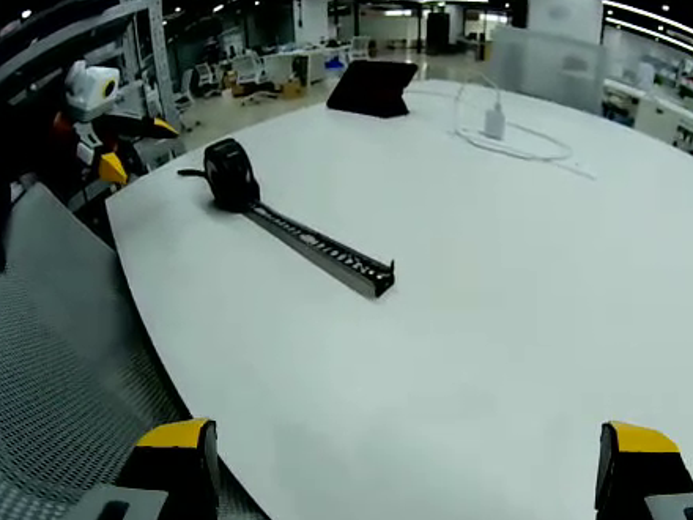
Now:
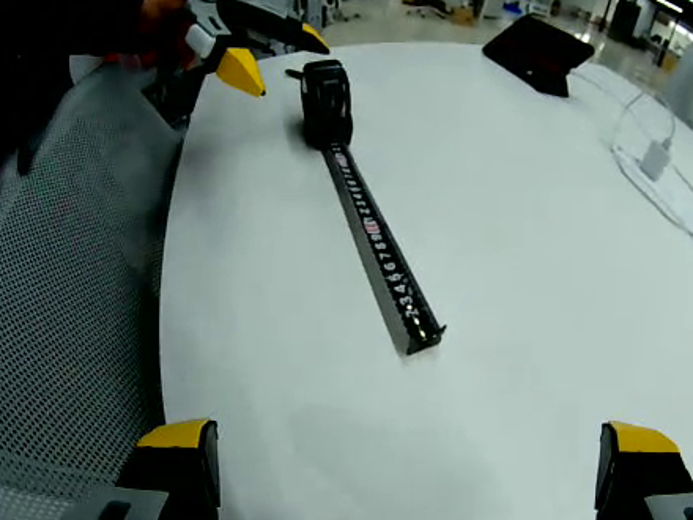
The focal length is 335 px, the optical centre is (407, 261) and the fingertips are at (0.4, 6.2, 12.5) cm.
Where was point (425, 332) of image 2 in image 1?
[381, 275]
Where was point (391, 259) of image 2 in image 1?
[333, 249]
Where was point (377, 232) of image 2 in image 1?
[313, 239]
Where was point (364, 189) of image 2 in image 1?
[289, 221]
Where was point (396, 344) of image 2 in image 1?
[364, 295]
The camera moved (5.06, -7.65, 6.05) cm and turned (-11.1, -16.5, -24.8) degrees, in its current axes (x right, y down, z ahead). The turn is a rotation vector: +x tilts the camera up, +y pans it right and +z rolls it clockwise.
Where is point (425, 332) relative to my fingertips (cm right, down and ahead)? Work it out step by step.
In image 1: (381, 275)
Lens distortion: small
Without the rotation = (381, 275) rotated by (11.1, 16.5, 24.8) degrees = (487, 220)
Disparity in y = 220 - 332 = -112 px
Pixels from centre = 220 - 261 = -41 px
Depth = (focal length × move down - pixels from centre × move ahead) / disparity = (335 × (-7.65) - (-41) × 6.05) / (-112) = (-2562.75 - (-248.05)) / (-112) = -2314.7 / (-112) = 20.7 cm
Right of the camera = (x - centre x) × depth / focal length = (425 - 407) × 20.7 / 335 = 1.1 cm
Down from the camera = (y - centre y) × depth / focal length = (332 - 261) × 20.7 / 335 = 4.4 cm
From the fingertips = (right, down, depth) - fingertips = (1.1, 4.4, 20.7) - (0.4, 6.2, 12.5) = (0.7, -1.8, 8.2) cm
Would closing now pinch that exact spot? no
